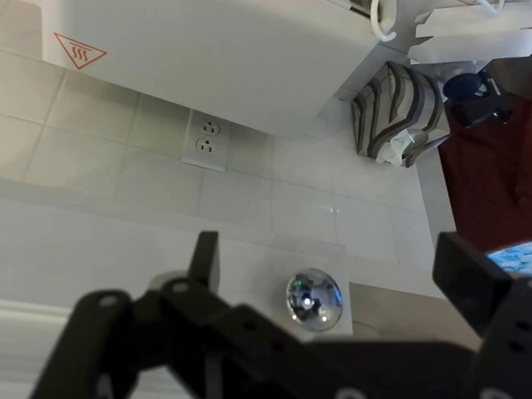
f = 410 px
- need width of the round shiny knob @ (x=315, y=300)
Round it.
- 0.03m
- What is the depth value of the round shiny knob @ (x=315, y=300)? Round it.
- 0.21m
